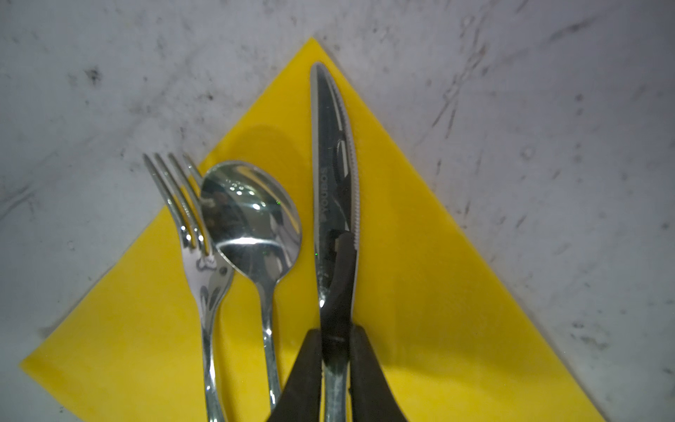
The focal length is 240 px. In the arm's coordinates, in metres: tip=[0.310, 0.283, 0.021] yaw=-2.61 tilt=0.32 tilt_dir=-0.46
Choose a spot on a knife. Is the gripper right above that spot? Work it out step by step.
Knife: pixel (334, 183)
Where the gripper would land: (330, 339)
Error right in the image ~ 0.002 m
Error up in the image ~ 0.059 m
Image right, in the arm's axes = (cos(yaw), sin(yaw)) = (cos(-2.61), sin(-2.61)) = (-0.862, -0.507)
Image up, in the arm's axes = (-sin(yaw), cos(yaw)) = (0.507, -0.862)
Move = error right * image right + error up * image up = 0.002 * (-0.862, -0.507) + 0.059 * (0.507, -0.862) = (0.028, -0.052) m
Target = tip + move = (0.310, 0.283) + (0.028, -0.052) = (0.338, 0.231) m
Length of the move = sqrt(0.028**2 + (-0.052)**2) = 0.059 m
Lined up (within 0.02 m)? 0.059 >= 0.02, so no
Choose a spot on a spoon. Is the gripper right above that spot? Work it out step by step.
Spoon: pixel (252, 218)
Where the gripper would land: (330, 339)
Error right in the image ~ -0.025 m
Error up in the image ~ 0.048 m
Image right, in the arm's axes = (cos(yaw), sin(yaw)) = (cos(-2.61), sin(-2.61)) = (-0.862, -0.507)
Image up, in the arm's axes = (-sin(yaw), cos(yaw)) = (0.507, -0.862)
Move = error right * image right + error up * image up = -0.025 * (-0.862, -0.507) + 0.048 * (0.507, -0.862) = (0.046, -0.029) m
Target = tip + move = (0.310, 0.283) + (0.046, -0.029) = (0.356, 0.254) m
Length of the move = sqrt(0.046**2 + (-0.029)**2) = 0.054 m
Lined up (within 0.02 m)? 0.054 >= 0.02, so no
